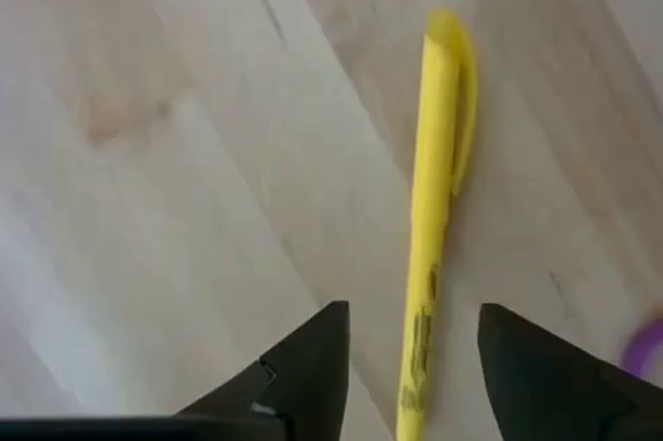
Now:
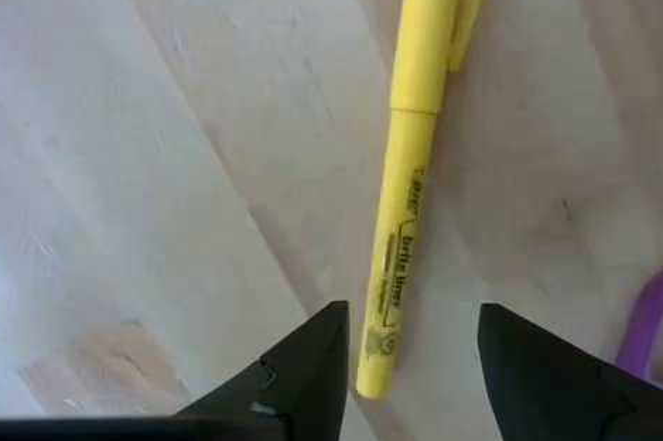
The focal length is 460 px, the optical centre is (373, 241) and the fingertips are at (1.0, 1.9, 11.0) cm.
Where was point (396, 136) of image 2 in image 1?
[416, 243]
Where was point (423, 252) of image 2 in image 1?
[443, 329]
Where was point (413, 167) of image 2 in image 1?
[430, 263]
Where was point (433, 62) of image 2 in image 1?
[440, 190]
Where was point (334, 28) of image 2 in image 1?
[373, 173]
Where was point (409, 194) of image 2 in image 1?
[428, 283]
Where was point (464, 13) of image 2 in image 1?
[459, 152]
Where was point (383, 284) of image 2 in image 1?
[412, 353]
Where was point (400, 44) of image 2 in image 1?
[416, 178]
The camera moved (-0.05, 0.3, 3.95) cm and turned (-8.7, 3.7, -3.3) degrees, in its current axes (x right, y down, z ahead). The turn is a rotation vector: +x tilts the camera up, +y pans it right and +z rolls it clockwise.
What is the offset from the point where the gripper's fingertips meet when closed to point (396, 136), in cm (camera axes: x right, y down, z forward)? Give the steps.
Match in image 1: (416, 243)
Lens distortion: small
With the camera's turn undone = (416, 243) rotated by (8.7, -3.7, 3.3) degrees = (388, 174)
Shift in y = 174 - 136 = 38 px
Pixels from centre = 174 - 241 = -67 px
Depth = (focal length · move down - pixels from centre · move ahead) / shift = (460 · 0.3 - (-67) · 3.95) / 38 = (138 - (-264.65)) / 38 = 402.65 / 38 = 10.6 cm
Right of the camera = (x - centre x) · depth / focal length = (396 - 373) · 10.6 / 460 = 0.5 cm
Down from the camera = (y - centre y) · depth / focal length = (136 - 241) · 10.6 / 460 = -2.4 cm
Offset = (right, down, depth) - fingertips = (0.5, -2.4, 10.6) - (1.0, 1.9, 11.0) = (-0.5, -4.3, -0.4) cm
Would the fingertips close on that exact spot? no
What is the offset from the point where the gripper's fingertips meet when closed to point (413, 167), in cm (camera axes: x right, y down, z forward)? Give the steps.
Match in image 1: (430, 263)
Lens distortion: small
With the camera's turn undone = (430, 263) rotated by (8.7, -3.7, 3.3) degrees = (401, 195)
Shift in y = 195 - 167 = 28 px
Pixels from centre = 195 - 241 = -46 px
Depth = (focal length · move down - pixels from centre · move ahead) / shift = (460 · 0.3 - (-46) · 3.95) / 28 = (138 - (-181.7)) / 28 = 319.7 / 28 = 11.4 cm
Right of the camera = (x - centre x) · depth / focal length = (413 - 373) · 11.4 / 460 = 1.0 cm
Down from the camera = (y - centre y) · depth / focal length = (167 - 241) · 11.4 / 460 = -1.8 cm
Offset = (right, down, depth) - fingertips = (1.0, -1.8, 11.4) - (1.0, 1.9, 11.0) = (0.0, -3.7, 0.4) cm
Would the fingertips close on that exact spot? no
